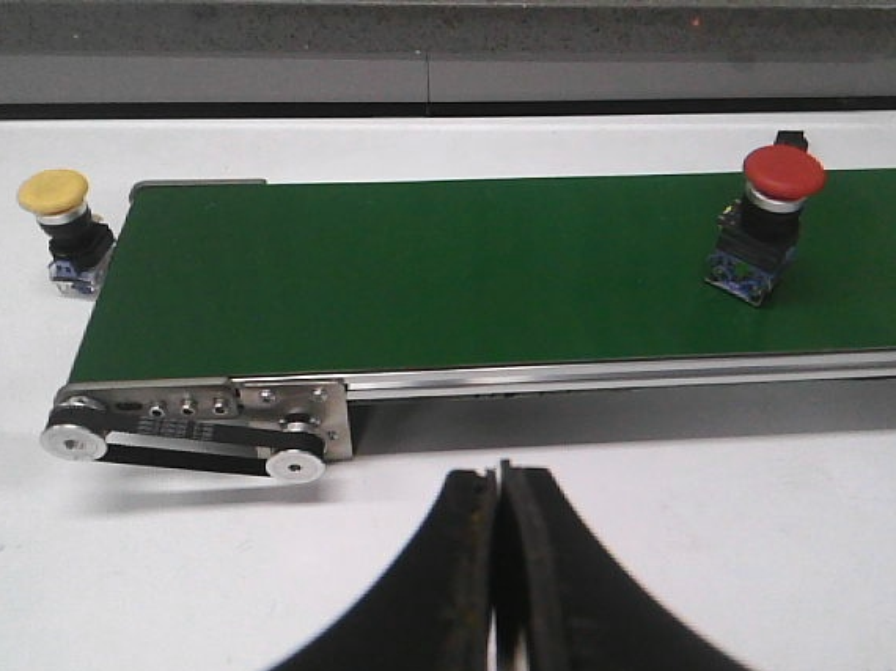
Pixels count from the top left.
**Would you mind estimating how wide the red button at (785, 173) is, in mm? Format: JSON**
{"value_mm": 37}

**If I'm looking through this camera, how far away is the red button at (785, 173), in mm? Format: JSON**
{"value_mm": 372}

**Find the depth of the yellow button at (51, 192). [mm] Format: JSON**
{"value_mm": 447}

